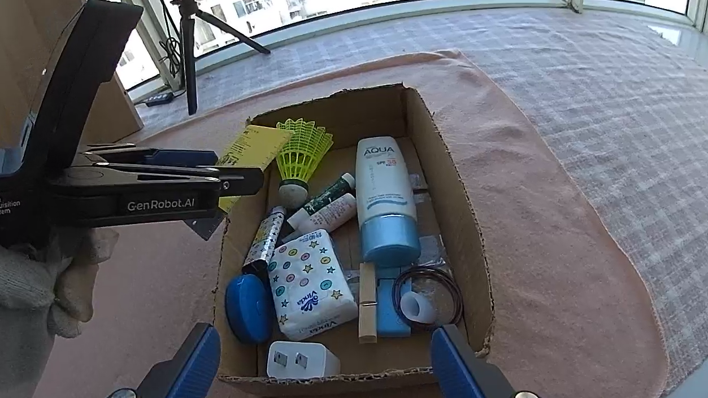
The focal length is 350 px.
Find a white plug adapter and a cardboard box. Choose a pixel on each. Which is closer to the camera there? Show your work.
White plug adapter: pixel (302, 359), depth ≈ 18.9 cm
Cardboard box: pixel (457, 206), depth ≈ 23.5 cm
Compare the depths: 18.9 < 23.5
Answer: white plug adapter
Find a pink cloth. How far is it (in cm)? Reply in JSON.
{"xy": [548, 252], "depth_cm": 24.7}
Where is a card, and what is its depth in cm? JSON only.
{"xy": [254, 152], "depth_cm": 24.8}
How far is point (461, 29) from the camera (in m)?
0.508
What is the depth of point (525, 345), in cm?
21.3
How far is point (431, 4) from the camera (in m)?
0.561
